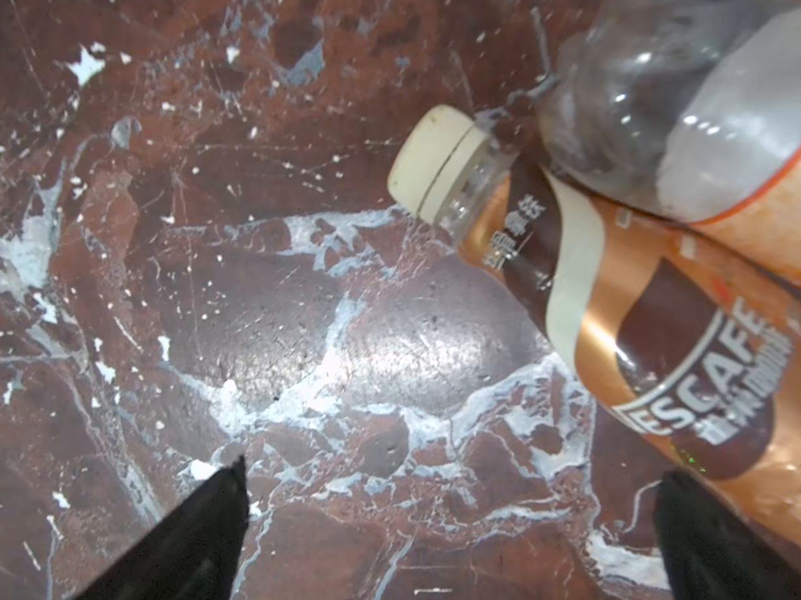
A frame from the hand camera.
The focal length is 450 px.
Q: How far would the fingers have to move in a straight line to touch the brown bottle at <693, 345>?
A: That's about 68 mm.
